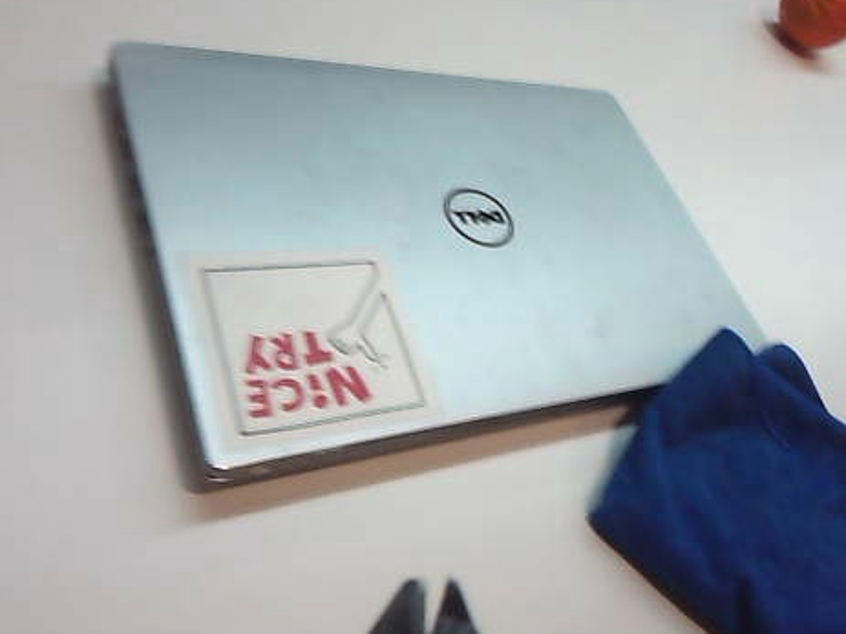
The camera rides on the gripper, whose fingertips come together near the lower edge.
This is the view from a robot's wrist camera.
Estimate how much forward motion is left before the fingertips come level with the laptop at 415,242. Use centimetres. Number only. 30.1
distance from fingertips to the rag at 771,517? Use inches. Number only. 13.8
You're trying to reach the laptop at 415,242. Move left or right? left
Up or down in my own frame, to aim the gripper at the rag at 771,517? down
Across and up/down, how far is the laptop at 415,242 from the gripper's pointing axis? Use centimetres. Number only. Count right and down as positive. [-4.1, 10.1]
